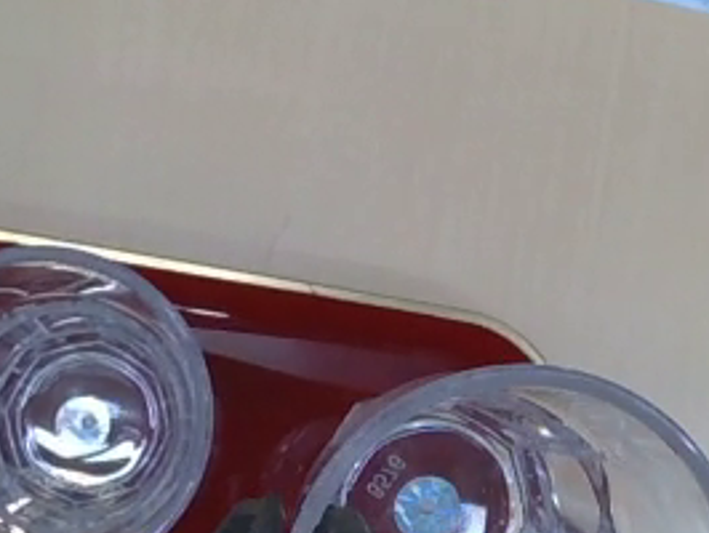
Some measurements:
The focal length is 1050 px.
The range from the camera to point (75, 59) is 0.279 meters.
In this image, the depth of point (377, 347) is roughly 0.271 meters.
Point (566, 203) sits 0.287 meters from the camera.
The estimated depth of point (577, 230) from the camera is 0.286 meters.
